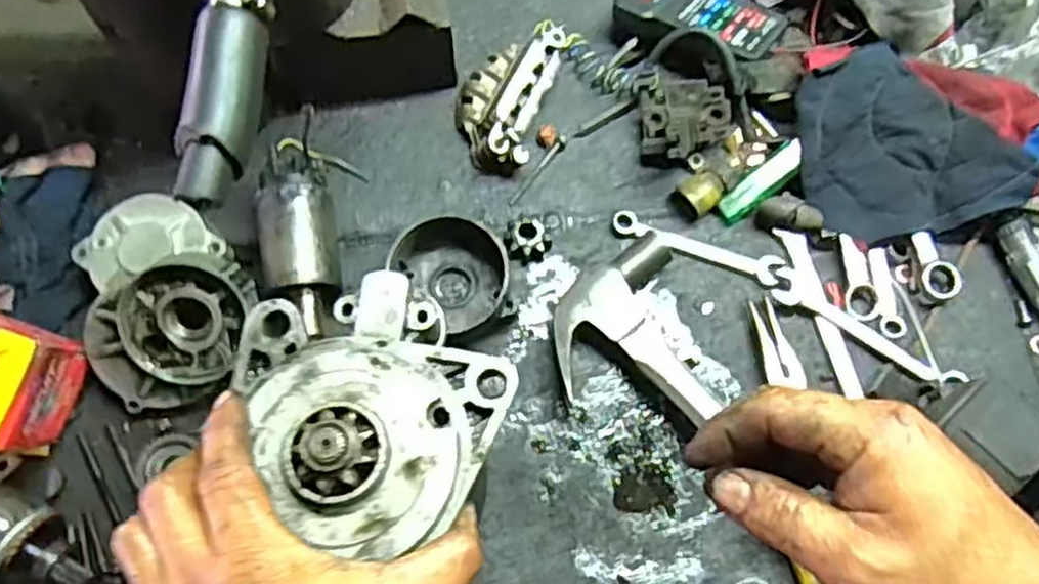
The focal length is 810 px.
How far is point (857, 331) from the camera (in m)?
0.555
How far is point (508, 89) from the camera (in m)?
0.587
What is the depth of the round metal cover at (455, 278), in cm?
55.7
